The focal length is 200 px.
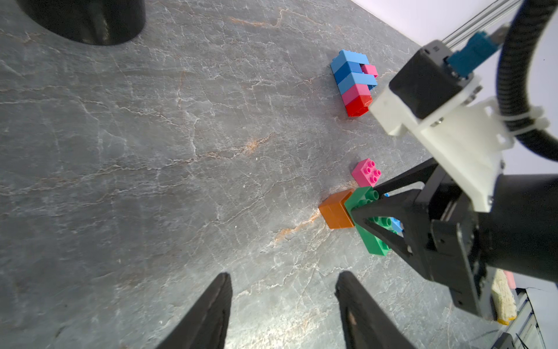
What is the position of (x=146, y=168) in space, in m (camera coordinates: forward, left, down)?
(0.171, 0.118, -0.003)

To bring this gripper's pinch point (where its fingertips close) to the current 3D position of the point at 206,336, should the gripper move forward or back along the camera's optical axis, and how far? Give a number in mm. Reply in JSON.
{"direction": "back", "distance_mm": 27}

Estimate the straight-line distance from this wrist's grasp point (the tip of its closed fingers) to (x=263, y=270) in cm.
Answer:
11.3

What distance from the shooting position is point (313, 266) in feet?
0.747

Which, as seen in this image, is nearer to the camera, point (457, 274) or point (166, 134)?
point (457, 274)

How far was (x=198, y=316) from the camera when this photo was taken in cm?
6.7

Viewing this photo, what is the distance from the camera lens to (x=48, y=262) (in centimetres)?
13.0

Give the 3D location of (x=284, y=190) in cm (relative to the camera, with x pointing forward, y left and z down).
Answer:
(23.5, -0.4, 2.0)

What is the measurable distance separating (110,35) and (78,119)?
0.077 meters

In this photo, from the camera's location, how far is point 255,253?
199 mm

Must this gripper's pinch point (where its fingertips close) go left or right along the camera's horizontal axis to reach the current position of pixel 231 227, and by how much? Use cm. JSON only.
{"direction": "left", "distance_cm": 4.9}

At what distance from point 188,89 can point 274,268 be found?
0.199 m

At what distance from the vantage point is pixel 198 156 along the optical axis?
195 millimetres

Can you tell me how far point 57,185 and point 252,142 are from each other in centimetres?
16.1

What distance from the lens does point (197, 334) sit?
62 millimetres

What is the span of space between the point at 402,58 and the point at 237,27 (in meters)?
0.468

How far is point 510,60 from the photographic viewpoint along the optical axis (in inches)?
3.25

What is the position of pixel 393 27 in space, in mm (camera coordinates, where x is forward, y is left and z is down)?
(570, -327, -393)

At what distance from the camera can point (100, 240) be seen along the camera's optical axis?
14.5 cm

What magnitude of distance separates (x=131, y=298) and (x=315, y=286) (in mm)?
173

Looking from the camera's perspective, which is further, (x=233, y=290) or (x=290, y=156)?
(x=290, y=156)

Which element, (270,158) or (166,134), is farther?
(270,158)

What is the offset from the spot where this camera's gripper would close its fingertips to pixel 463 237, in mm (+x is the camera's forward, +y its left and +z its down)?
(16, -103, -16)

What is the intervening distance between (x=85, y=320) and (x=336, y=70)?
400 millimetres

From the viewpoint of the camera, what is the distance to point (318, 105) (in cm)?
30.4

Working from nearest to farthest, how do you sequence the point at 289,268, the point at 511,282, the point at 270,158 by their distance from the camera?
1. the point at 289,268
2. the point at 270,158
3. the point at 511,282

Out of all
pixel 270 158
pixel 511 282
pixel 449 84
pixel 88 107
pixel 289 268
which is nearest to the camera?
pixel 449 84
